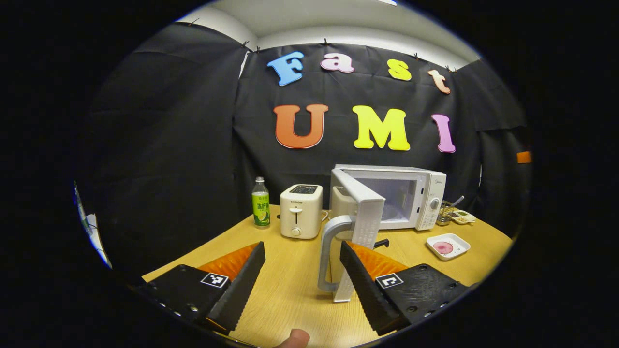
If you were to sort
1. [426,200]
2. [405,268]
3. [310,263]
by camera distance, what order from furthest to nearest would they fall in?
[426,200]
[310,263]
[405,268]

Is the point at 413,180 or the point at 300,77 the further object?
the point at 300,77

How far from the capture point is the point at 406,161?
0.741 metres

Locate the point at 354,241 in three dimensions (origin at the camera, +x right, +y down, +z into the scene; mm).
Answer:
(48, 77, 142)

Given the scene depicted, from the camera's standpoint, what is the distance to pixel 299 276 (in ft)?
0.885

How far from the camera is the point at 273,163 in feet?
2.669

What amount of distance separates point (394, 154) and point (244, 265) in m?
0.868

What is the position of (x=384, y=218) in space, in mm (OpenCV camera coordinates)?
(280, 175, 501)

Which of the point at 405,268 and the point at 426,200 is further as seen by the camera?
the point at 426,200

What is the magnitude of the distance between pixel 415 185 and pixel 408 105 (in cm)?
65.8

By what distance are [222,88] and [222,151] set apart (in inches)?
17.56

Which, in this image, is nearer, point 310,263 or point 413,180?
point 310,263

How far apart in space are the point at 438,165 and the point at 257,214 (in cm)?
101.5

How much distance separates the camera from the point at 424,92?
26.16 inches

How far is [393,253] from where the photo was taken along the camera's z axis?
32.5cm

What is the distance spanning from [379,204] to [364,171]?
32.2 centimetres

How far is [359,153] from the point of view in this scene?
0.776m

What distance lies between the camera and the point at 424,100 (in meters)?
0.675

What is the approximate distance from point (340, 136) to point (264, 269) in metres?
0.745

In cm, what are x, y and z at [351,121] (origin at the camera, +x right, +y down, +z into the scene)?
(23.6, -33.9, 77.1)

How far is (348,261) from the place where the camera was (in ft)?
0.384

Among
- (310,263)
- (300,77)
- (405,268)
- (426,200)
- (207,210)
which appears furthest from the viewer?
(300,77)

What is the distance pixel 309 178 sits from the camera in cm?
80.6
